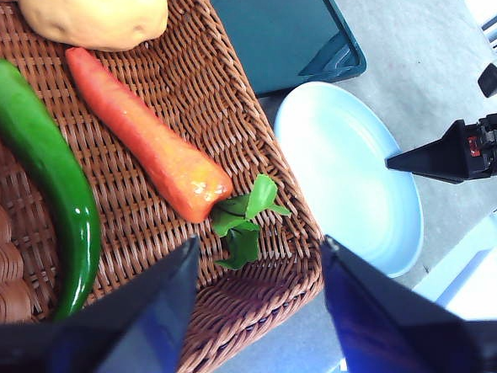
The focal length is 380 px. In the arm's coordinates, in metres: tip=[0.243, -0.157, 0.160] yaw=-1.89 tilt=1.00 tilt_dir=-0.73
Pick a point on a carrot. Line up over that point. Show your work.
Carrot: pixel (146, 141)
Spot straight below the gripper: (135, 326)
Gap right in the picture ~ -0.021 m (measured parallel to the ground, though from here the point appears right of the landing spot)
Gap up in the picture ~ 0.105 m
Picture right, in the arm's axes = (cos(yaw), sin(yaw)) = (cos(-1.89), sin(-1.89)) = (-0.314, -0.949)
Picture up, in the arm's axes = (-sin(yaw), cos(yaw)) = (0.949, -0.314)
Move = gap right * picture right + gap up * picture up = -0.021 * (-0.314, -0.949) + 0.105 * (0.949, -0.314) = (0.106, -0.013) m
Target = tip + move = (0.243, -0.157) + (0.106, -0.013) = (0.349, -0.170) m
Distance to move = sqrt(0.106**2 + (-0.013)**2) = 0.107 m
Lined up before the move (within 0.02 m)? 0.107 >= 0.02, so no
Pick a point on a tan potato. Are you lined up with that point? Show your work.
Tan potato: pixel (95, 7)
Spot straight below the gripper: (135, 326)
Gap right in the picture ~ -0.069 m
Gap up in the picture ~ 0.172 m
Picture right, in the arm's axes = (cos(yaw), sin(yaw)) = (cos(-1.89), sin(-1.89)) = (-0.314, -0.949)
Picture up, in the arm's axes = (-sin(yaw), cos(yaw)) = (0.949, -0.314)
Move = gap right * picture right + gap up * picture up = -0.069 * (-0.314, -0.949) + 0.172 * (0.949, -0.314) = (0.185, 0.011) m
Target = tip + move = (0.243, -0.157) + (0.185, 0.011) = (0.428, -0.146) m
Distance to move = sqrt(0.185**2 + 0.011**2) = 0.185 m
Lined up (within 0.02 m)? 0.185 >= 0.02, so no
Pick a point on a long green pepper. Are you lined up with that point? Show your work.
Long green pepper: pixel (44, 172)
Spot straight below the gripper: (135, 326)
Gap right in the picture ~ -0.070 m
Gap up in the picture ~ 0.068 m
Picture right, in the arm's axes = (cos(yaw), sin(yaw)) = (cos(-1.89), sin(-1.89)) = (-0.314, -0.949)
Picture up, in the arm's axes = (-sin(yaw), cos(yaw)) = (0.949, -0.314)
Move = gap right * picture right + gap up * picture up = -0.070 * (-0.314, -0.949) + 0.068 * (0.949, -0.314) = (0.087, 0.045) m
Target = tip + move = (0.243, -0.157) + (0.087, 0.045) = (0.330, -0.112) m
Distance to move = sqrt(0.087**2 + 0.045**2) = 0.098 m
Lined up (within 0.02 m)? 0.098 >= 0.02, so no
